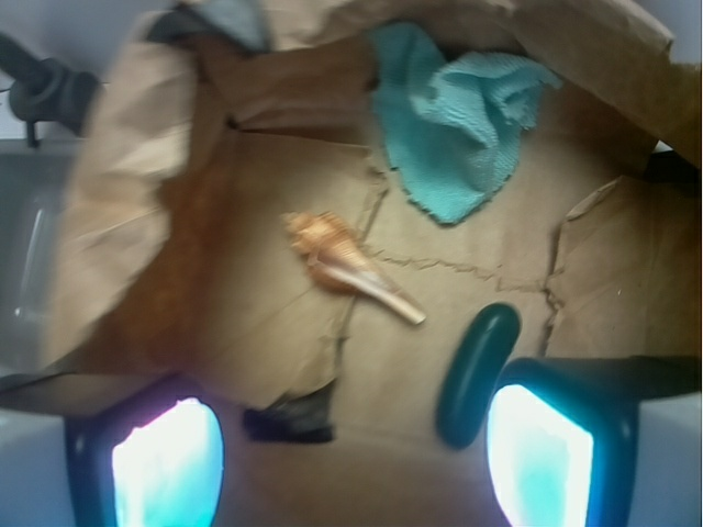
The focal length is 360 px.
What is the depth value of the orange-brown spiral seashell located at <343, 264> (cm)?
approximately 18.0 centimetres
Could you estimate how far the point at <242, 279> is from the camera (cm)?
approximately 20.9 centimetres
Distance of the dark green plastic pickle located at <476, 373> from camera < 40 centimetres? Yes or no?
yes
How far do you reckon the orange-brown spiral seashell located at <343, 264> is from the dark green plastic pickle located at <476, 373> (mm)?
approximately 84 millimetres
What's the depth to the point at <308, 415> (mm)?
approximately 193 millimetres
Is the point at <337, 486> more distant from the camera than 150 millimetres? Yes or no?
yes
